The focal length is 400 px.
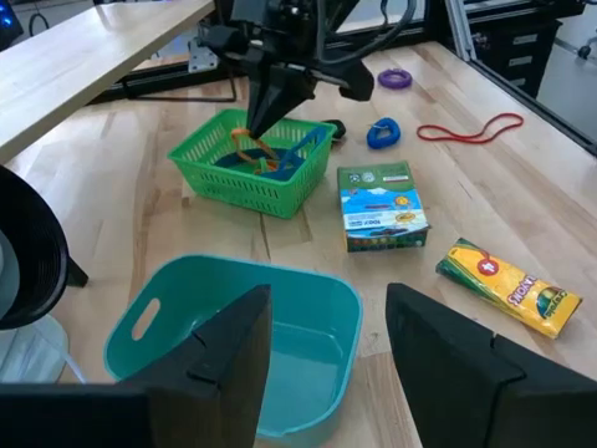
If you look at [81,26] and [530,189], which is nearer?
[530,189]

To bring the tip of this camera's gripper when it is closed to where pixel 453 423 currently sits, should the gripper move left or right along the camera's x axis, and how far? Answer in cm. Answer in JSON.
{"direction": "right", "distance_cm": 1.9}

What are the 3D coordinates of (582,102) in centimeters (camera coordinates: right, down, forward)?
(153.3, -65.4, 217.1)

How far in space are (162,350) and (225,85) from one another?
50.9 centimetres

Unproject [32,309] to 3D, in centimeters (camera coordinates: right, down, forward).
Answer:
(-16.0, 5.1, 23.8)

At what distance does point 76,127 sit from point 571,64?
292.6 centimetres

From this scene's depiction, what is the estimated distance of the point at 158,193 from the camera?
471 mm

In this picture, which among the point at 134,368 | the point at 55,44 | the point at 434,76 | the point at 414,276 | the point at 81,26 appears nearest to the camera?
the point at 134,368

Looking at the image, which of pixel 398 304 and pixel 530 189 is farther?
pixel 530 189

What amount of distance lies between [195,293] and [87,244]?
0.176 m

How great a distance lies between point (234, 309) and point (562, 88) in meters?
2.816

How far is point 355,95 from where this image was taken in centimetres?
39.7

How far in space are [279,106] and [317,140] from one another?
0.181ft

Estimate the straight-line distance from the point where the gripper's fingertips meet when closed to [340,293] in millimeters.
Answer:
164

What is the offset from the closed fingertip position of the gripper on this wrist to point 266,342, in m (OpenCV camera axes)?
(-0.016, 0.007, -0.019)

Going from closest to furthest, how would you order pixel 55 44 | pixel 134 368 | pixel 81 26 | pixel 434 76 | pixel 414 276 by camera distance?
pixel 134 368, pixel 414 276, pixel 55 44, pixel 81 26, pixel 434 76

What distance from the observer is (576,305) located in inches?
11.03

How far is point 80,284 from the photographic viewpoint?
14.61 inches

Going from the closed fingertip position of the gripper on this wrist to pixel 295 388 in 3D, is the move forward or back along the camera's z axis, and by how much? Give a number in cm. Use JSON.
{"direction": "forward", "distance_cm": 16.9}

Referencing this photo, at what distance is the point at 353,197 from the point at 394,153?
128mm

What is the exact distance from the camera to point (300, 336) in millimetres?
306

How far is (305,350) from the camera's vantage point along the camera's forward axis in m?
0.298

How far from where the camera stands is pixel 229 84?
0.690 metres

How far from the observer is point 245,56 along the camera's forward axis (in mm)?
415

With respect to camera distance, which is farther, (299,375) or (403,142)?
(403,142)

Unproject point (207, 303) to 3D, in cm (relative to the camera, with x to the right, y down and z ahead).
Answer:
(-7.4, 6.3, 32.2)

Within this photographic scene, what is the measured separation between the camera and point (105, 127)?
0.617m
